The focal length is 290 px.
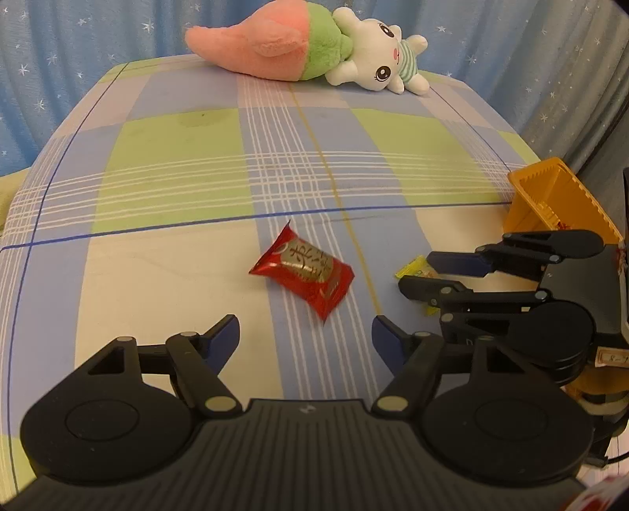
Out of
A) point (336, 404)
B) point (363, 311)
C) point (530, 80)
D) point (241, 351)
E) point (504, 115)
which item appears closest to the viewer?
point (336, 404)

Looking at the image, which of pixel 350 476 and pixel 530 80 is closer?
pixel 350 476

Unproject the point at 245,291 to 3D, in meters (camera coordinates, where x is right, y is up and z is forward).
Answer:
(-0.043, -0.030, 0.199)

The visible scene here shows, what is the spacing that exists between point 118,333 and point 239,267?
0.334 ft

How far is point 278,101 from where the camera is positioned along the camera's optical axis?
34.5 centimetres

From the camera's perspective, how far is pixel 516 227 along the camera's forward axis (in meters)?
0.250

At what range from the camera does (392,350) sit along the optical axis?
4.54 inches

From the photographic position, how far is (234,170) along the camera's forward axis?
0.262 meters

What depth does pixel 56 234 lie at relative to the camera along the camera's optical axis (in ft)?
0.637

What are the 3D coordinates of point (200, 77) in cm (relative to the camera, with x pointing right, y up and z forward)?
(-16.1, 25.9, 37.0)

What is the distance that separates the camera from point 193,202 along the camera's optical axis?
23.5 centimetres

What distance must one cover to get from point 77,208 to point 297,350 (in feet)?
0.777

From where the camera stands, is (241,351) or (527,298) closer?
(527,298)

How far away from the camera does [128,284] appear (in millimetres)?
186

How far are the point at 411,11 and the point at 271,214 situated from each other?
2.079 feet

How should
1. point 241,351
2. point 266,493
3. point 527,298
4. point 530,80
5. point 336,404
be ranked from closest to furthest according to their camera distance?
point 266,493 → point 336,404 → point 527,298 → point 241,351 → point 530,80

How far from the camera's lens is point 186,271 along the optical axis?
0.200m

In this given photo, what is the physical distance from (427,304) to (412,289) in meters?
0.024

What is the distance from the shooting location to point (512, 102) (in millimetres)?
668

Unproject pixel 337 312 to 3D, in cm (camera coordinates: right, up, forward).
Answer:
(2.1, -4.4, 20.0)

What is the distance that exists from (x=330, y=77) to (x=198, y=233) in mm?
304

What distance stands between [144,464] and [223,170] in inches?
10.00

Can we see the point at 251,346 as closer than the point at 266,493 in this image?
No
